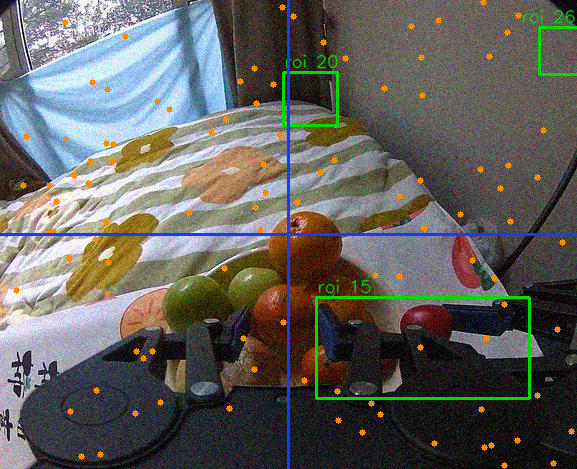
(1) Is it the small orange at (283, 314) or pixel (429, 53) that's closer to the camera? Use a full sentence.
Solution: Measured from the camera, the closer of the small orange at (283, 314) and pixel (429, 53) is the small orange at (283, 314).
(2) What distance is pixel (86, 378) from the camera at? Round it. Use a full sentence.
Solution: The estimated depth of pixel (86, 378) from the camera is 5 cm.
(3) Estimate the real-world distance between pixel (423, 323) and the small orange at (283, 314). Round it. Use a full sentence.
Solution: A string stretched from pixel (423, 323) to the small orange at (283, 314) would measure 8 cm.
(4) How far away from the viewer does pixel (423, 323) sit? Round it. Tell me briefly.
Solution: The z-distance from the camera to pixel (423, 323) is 14 cm.
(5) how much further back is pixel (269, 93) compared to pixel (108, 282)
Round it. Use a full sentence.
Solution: The distance from the camera to pixel (269, 93) exceeds that to pixel (108, 282) by 68 cm.
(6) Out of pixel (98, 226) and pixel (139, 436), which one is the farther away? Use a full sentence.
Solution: Of pixel (98, 226) and pixel (139, 436), the one with the larger depth is pixel (98, 226).
